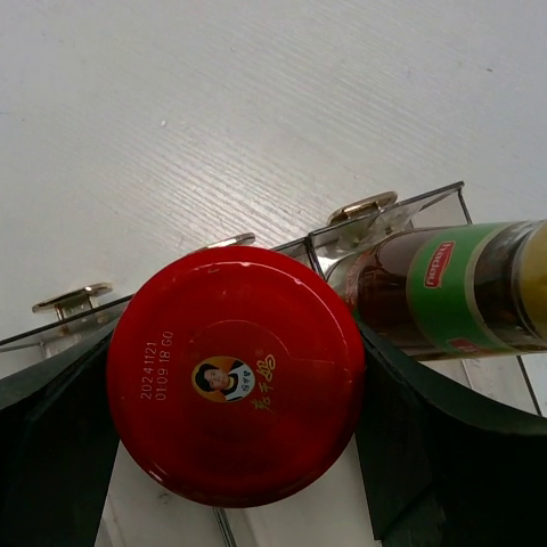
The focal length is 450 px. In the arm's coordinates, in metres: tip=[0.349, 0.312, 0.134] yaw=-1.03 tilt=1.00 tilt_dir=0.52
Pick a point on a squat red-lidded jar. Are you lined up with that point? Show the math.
Squat red-lidded jar: pixel (235, 358)
Where the gripper would land if lowered vertically: (241, 329)
Gap right in the picture ≈ -0.001 m
Gap up in the picture ≈ -0.008 m
Picture right, in the arm's axes = (cos(yaw), sin(yaw)) = (cos(-1.03), sin(-1.03)) = (0.515, -0.857)
Picture up, in the arm's axes = (-sin(yaw), cos(yaw)) = (0.857, 0.515)
Move = gap right × picture right + gap up × picture up = -0.001 × (0.515, -0.857) + (-0.008) × (0.857, 0.515) = (-0.007, -0.003) m
Goal = tip + move = (0.349, 0.312) + (-0.007, -0.003) = (0.342, 0.309) m
Distance to move = √((-0.007)² + (-0.003)²) = 0.008 m
Lined up (within 0.02 m)? 0.008 < 0.02, so yes
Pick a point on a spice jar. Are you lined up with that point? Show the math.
Spice jar: pixel (514, 287)
Where the gripper would land if lowered vertically: (241, 329)
Gap right in the picture ≈ 0.058 m
Gap up in the picture ≈ 0.009 m
Picture right, in the arm's axes = (cos(yaw), sin(yaw)) = (cos(-1.03), sin(-1.03)) = (0.515, -0.857)
Picture up, in the arm's axes = (-sin(yaw), cos(yaw)) = (0.857, 0.515)
Move = gap right × picture right + gap up × picture up = 0.058 × (0.515, -0.857) + 0.009 × (0.857, 0.515) = (0.038, -0.045) m
Goal = tip + move = (0.349, 0.312) + (0.038, -0.045) = (0.387, 0.267) m
Distance to move = √(0.038² + (-0.045)²) = 0.059 m
Lined up (within 0.02 m)? 0.059 ≥ 0.02, so no
